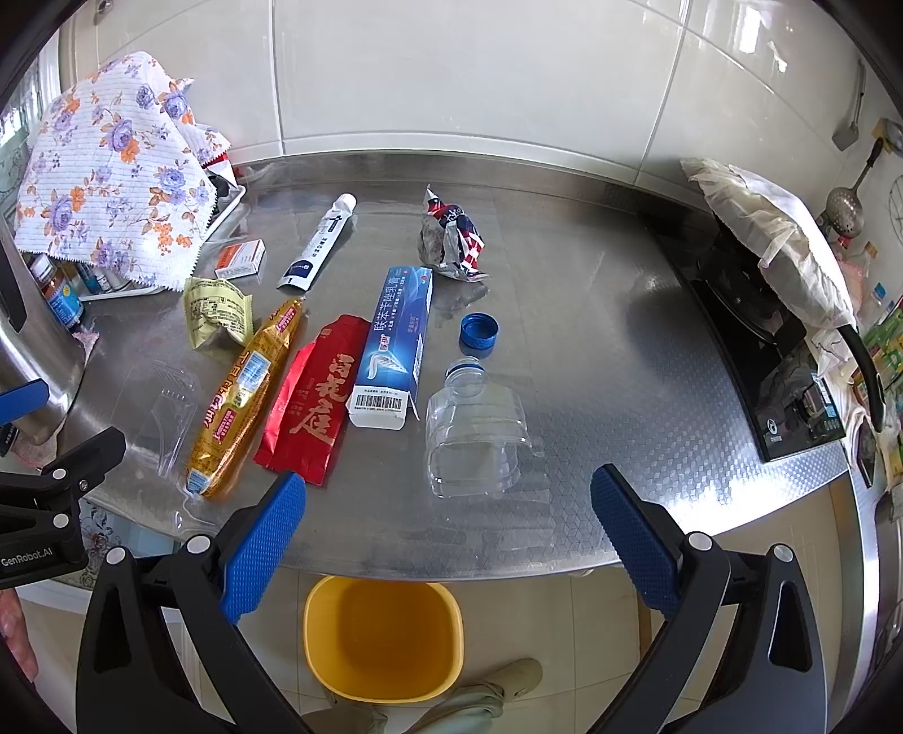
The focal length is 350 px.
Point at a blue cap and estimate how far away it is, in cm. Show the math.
Location: (478, 327)
Opposite edges: (461, 328), (497, 333)
Size in pixels = √((497 - 461)² + (333 - 328)²) = 36 px
Actual size ≈ 3.2 cm
Depth = focal length × actual size / size in pixels = 350 × 3.2 / 36 = 31.1 cm
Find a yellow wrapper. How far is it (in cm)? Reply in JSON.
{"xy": [233, 411], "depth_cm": 21.9}
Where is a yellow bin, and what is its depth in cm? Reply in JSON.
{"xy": [377, 641], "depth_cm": 50.3}
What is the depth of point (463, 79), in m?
0.355
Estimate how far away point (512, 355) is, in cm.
29.6
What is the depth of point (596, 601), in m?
0.797
